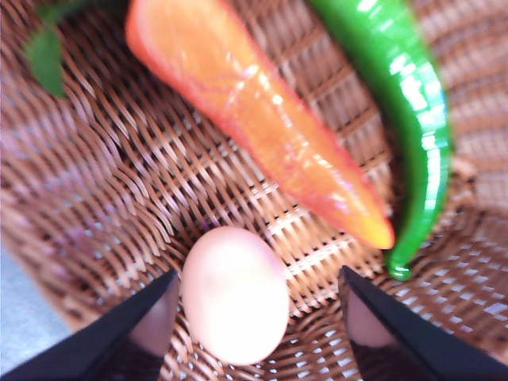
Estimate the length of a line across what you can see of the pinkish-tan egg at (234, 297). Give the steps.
True size ≈ 5.4 cm
Opposite edges: (234, 228), (234, 364)
Size in the image = 364 − 228 = 136 px
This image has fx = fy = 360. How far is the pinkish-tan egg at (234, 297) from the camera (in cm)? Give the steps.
Depth = focal length × true size / size in the image = 360 × 5.4 / 136 = 14.3 cm
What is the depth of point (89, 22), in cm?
15.5
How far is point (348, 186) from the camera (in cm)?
14.8
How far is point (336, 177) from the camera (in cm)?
14.6
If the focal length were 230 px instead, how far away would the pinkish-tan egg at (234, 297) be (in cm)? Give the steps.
Depth = focal length × true size / size in the image = 230 × 5.4 / 136 = 9.1 cm
